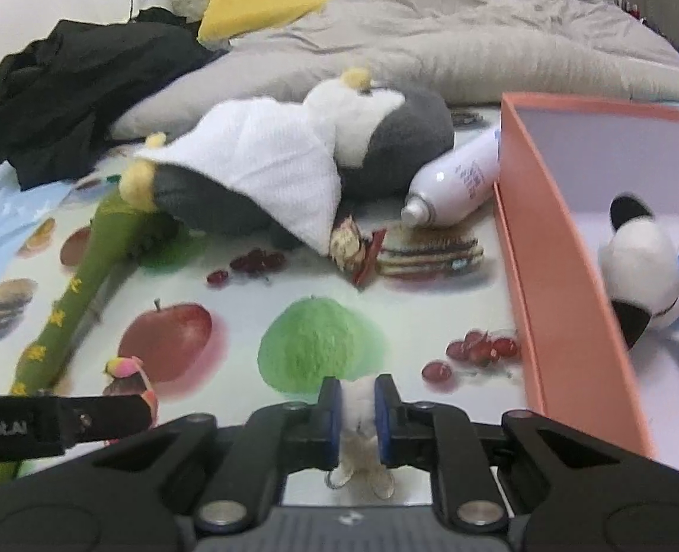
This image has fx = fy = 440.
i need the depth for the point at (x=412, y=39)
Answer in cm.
Approx. 63.4 centimetres
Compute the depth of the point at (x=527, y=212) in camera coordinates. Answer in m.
Approx. 0.264 metres
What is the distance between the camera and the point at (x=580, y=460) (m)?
Approx. 0.070 metres
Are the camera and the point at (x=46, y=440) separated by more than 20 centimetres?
No
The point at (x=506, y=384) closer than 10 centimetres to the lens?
No
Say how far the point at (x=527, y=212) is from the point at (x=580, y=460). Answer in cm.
Approx. 22.1 centimetres
